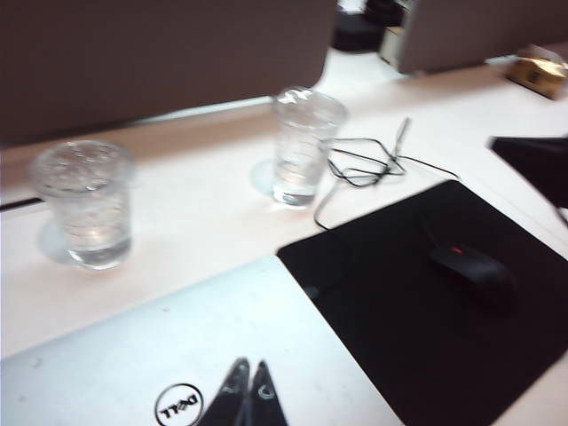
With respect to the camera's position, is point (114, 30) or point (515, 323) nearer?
point (515, 323)

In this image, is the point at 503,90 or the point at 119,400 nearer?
the point at 119,400

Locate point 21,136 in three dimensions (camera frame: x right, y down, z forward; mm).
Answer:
(-392, -113, 588)

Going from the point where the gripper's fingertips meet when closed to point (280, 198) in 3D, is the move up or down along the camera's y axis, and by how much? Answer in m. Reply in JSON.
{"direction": "up", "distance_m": 0.061}

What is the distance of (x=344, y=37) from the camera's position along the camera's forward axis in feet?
3.382

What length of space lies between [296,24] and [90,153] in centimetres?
43.6

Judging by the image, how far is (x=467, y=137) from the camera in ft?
2.638

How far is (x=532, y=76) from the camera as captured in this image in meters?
1.006

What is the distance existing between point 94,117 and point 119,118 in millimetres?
37

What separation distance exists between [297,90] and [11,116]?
39.8 cm

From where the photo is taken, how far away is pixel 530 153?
36.3 cm

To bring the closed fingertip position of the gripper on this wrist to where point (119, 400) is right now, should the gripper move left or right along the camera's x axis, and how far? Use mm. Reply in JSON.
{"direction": "left", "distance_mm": 137}

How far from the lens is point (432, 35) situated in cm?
90.5

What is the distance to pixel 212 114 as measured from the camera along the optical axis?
0.743m

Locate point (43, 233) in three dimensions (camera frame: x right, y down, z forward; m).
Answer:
(-0.300, 0.024, 0.488)

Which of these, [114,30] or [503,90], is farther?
[503,90]

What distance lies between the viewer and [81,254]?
1.453ft

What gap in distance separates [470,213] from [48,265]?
0.576m

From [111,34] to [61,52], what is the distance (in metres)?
0.069

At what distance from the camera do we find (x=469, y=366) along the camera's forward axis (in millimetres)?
427

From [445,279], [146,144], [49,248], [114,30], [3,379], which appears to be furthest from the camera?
[146,144]

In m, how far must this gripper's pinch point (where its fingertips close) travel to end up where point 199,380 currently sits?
0.302

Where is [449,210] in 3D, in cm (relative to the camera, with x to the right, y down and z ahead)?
(24.2, -0.5, 61.9)

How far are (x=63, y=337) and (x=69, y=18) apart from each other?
0.393m

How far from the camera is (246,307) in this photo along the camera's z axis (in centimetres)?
42.7

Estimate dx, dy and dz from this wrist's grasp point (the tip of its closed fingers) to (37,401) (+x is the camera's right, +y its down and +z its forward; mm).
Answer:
(-201, 117, 238)

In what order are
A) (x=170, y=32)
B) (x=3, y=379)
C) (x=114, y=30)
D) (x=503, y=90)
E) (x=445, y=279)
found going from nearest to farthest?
(x=3, y=379)
(x=445, y=279)
(x=114, y=30)
(x=170, y=32)
(x=503, y=90)
